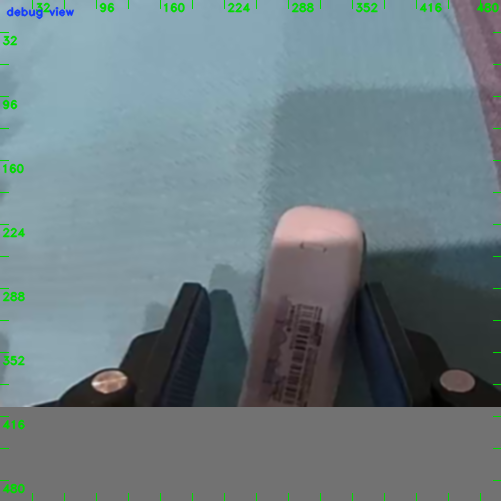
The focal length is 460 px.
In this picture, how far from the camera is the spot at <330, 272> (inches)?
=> around 4.5 inches
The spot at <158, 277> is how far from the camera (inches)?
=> around 5.7 inches
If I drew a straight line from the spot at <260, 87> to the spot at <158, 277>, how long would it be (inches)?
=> around 3.0 inches
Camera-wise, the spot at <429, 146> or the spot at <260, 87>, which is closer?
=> the spot at <429, 146>
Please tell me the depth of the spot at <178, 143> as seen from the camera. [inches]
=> around 6.4 inches
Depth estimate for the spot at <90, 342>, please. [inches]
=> around 5.6 inches
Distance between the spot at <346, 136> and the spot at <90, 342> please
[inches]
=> around 4.3 inches
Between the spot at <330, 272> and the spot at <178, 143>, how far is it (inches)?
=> around 3.0 inches
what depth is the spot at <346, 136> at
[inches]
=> around 5.8 inches
